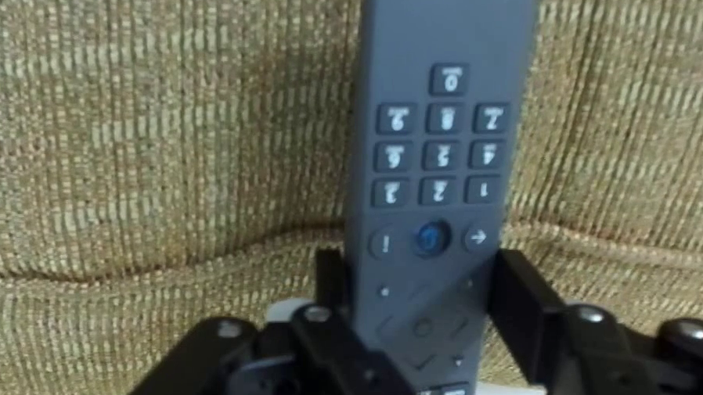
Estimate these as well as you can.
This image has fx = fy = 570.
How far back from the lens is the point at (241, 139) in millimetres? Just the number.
174
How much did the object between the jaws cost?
Can't tell from the photo.
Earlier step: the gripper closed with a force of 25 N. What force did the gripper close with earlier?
25 N
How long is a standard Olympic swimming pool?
A standard Olympic swimming pool is 50 metres long.
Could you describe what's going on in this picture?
A dark grey remote control with number buttons appears upside down between the black jaws of a gripper. Behind it is a tan, ribbed fabric surface with a seam running across it.
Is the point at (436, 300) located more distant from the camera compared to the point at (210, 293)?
No
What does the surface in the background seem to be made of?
It seems to be made of a coarse woven fabric.
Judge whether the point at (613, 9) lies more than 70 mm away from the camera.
Yes
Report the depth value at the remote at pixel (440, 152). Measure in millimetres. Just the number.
148
